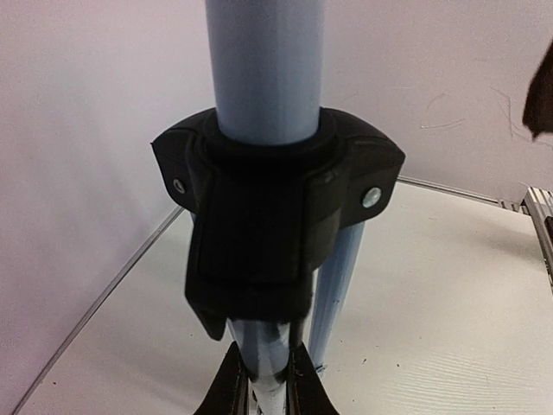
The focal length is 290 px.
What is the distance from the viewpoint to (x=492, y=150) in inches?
19.27

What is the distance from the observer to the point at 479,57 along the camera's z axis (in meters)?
0.399

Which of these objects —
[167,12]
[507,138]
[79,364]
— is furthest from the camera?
[507,138]

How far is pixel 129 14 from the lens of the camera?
347 mm

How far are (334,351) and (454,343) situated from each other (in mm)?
166

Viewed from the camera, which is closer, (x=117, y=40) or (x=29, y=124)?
(x=29, y=124)

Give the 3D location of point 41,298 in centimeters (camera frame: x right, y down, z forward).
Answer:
(-31.2, 13.3, 30.7)

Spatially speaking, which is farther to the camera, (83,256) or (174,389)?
(83,256)

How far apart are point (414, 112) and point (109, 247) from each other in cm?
61.2

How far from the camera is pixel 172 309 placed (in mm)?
388

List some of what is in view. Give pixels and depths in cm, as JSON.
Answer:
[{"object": "black collar", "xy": [269, 199], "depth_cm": 5.3}]

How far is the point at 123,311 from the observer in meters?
0.384

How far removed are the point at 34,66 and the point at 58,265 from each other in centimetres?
26.5

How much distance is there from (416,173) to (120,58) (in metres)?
0.614

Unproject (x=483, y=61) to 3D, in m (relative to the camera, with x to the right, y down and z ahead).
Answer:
(0.398, -0.261, 0.400)

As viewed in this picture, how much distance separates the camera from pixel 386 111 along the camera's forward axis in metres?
0.545

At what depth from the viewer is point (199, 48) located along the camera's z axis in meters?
0.524

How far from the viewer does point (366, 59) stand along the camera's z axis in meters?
0.496
